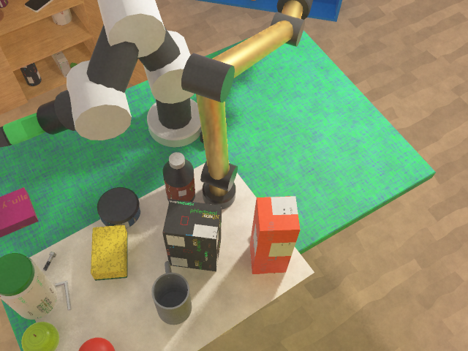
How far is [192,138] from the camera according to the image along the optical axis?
114.8 cm

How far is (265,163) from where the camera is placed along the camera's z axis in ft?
3.742

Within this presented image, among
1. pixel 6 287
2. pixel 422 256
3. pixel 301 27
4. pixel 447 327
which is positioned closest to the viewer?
pixel 6 287

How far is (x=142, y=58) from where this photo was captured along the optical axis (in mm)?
940

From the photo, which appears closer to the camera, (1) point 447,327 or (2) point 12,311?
(2) point 12,311

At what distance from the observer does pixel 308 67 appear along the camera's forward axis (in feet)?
4.240

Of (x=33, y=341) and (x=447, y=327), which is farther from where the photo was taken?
(x=447, y=327)

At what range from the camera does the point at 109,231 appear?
1.001 m

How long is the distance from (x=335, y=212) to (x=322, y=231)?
0.055 metres

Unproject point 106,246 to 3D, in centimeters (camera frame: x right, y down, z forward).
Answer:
(-24.6, 13.8, 98.4)

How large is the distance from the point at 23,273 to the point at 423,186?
1645mm

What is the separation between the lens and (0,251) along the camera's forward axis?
1014 millimetres

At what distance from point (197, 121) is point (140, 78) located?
112.9cm

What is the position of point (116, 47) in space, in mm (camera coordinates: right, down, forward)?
(-198, -217, 860)

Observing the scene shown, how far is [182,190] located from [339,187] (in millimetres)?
348

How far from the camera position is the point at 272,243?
0.878 m

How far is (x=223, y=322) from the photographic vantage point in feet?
3.130
